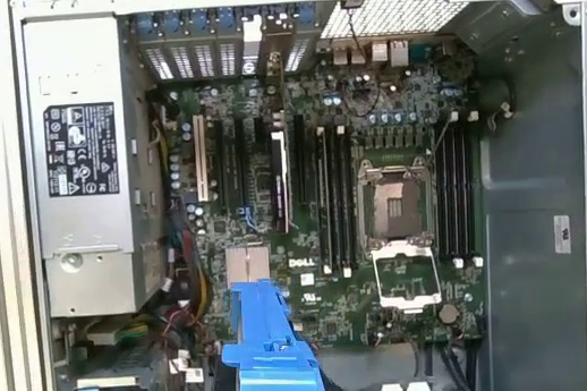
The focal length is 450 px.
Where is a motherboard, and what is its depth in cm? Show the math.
Location: (304, 172)
Edges: (318, 56), (330, 345)
Apparent span = √((330 − 318)² + (345 − 56)²) = 289 px
Actual span ≈ 30.1 cm
Distance = focal length × actual span / apparent span = 450 × 30.1 / 289 = 46.9 cm
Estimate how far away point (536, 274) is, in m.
0.394
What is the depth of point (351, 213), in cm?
46.7
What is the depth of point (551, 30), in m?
0.338
